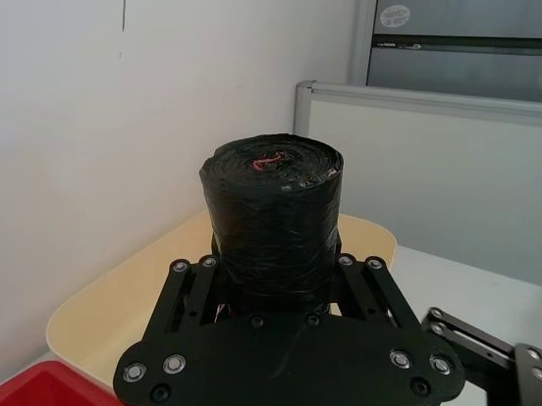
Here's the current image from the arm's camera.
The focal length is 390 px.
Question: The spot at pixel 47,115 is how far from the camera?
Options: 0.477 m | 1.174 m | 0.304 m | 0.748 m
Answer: 0.304 m

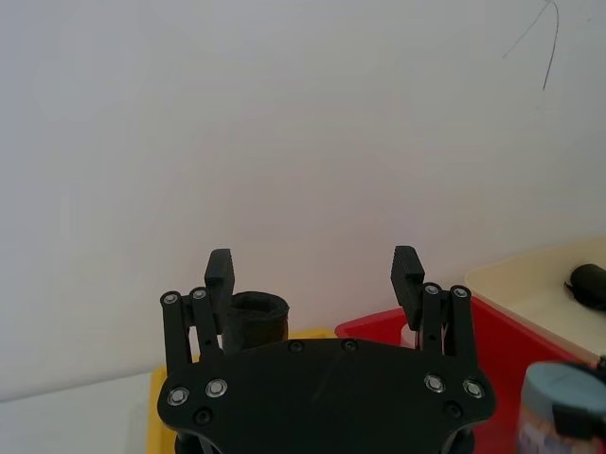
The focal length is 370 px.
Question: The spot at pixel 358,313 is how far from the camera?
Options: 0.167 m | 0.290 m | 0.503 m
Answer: 0.503 m

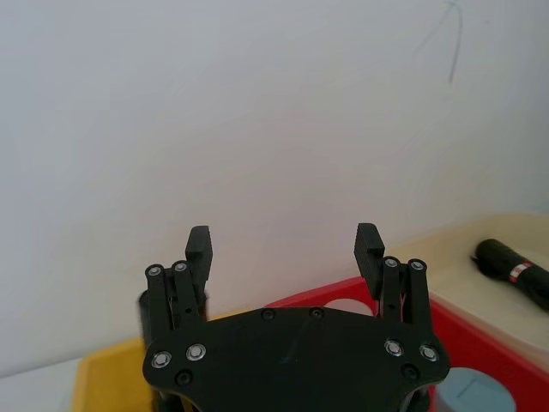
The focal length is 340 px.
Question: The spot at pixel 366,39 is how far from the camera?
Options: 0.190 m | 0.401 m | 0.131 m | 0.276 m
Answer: 0.401 m

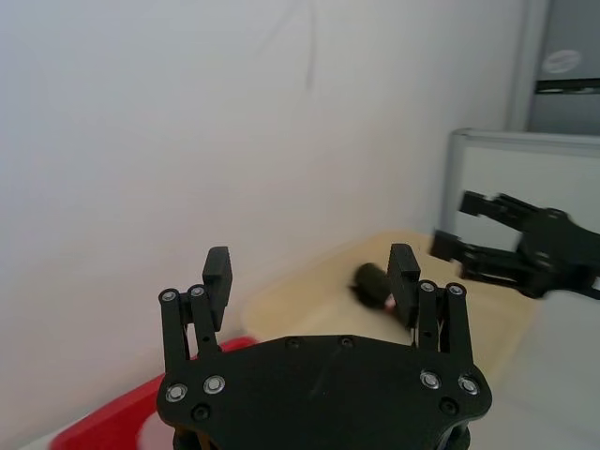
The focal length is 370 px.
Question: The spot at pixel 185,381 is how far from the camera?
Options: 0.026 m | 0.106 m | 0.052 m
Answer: 0.106 m

